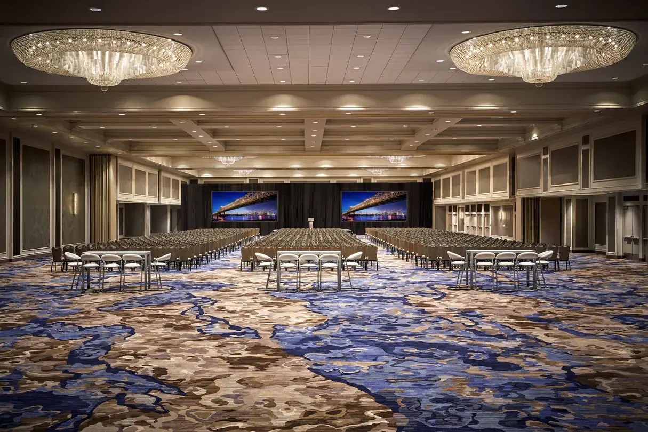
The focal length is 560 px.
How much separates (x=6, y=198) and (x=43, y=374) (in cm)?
1487

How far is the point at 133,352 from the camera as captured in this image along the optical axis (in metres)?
5.64

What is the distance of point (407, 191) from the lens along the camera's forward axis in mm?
40156

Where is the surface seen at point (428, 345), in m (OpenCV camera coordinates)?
(1.11, 1.38, 5.95)

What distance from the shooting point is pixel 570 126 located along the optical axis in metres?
17.6

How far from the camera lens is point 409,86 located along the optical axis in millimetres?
14312

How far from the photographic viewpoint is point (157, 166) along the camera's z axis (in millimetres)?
31547

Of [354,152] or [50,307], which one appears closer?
[50,307]

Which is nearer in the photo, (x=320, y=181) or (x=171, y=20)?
(x=171, y=20)

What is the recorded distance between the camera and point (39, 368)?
5078 mm

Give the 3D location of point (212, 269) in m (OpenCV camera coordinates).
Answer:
(-3.05, 1.45, 15.30)

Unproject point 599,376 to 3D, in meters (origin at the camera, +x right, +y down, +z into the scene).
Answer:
(2.37, 1.39, 4.81)

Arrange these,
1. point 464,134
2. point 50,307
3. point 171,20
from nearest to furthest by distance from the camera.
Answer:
point 171,20 → point 50,307 → point 464,134

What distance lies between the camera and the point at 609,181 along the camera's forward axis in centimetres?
1717

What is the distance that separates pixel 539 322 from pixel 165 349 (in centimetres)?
470

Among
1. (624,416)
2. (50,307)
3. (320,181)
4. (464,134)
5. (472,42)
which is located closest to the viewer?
(624,416)

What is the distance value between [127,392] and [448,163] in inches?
1131

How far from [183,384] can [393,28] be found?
7266mm

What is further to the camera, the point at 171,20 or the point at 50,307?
the point at 50,307

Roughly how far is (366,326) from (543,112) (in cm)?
1012

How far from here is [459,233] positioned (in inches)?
902

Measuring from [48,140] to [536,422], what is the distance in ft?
67.6

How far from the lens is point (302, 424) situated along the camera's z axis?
3.72m
